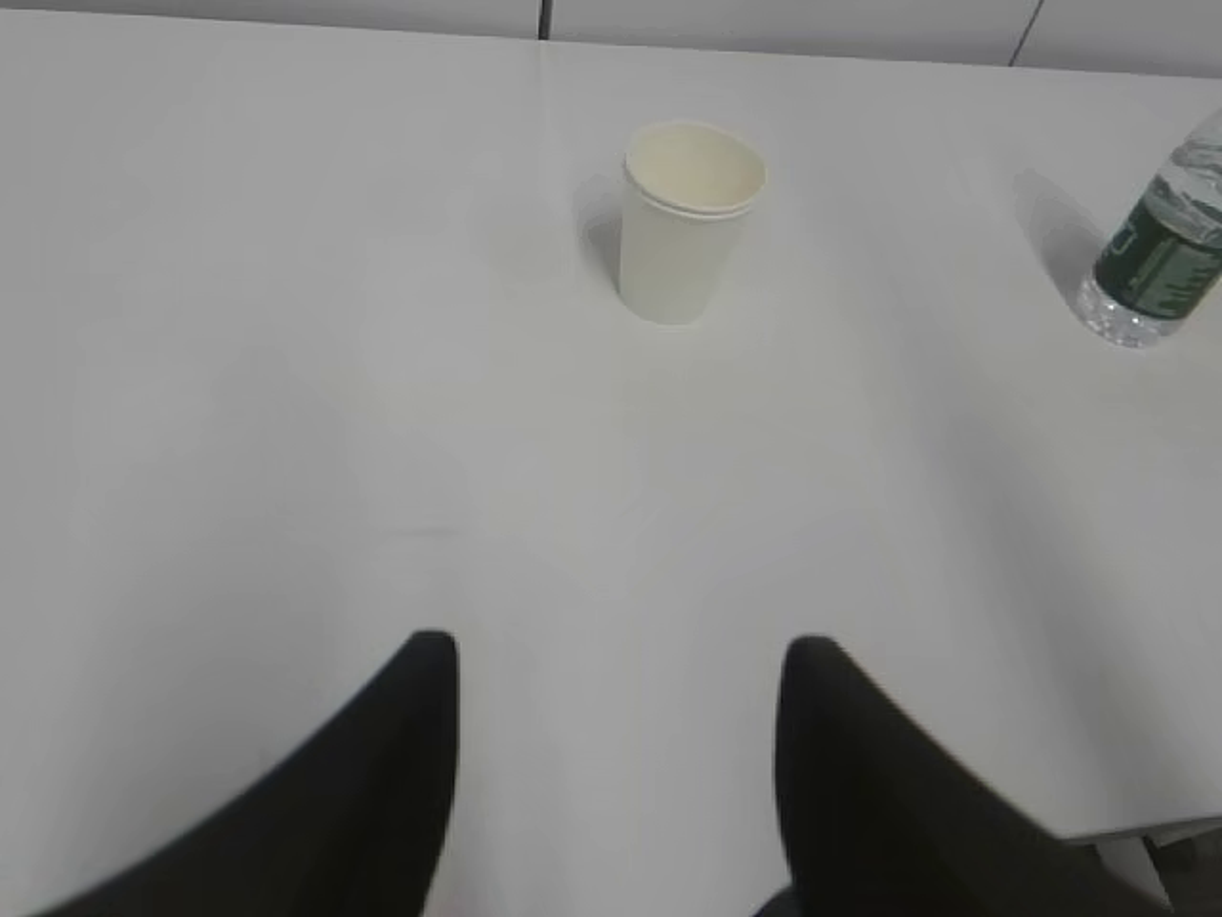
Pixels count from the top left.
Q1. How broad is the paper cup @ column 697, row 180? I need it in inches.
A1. 2.3 inches

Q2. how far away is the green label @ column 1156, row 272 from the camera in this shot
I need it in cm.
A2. 50.3 centimetres

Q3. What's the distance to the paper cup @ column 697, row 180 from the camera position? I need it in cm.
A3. 48.4 centimetres

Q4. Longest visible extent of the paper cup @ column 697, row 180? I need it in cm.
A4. 9.9 centimetres

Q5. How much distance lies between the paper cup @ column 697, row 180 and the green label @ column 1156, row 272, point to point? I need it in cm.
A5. 25.0 centimetres

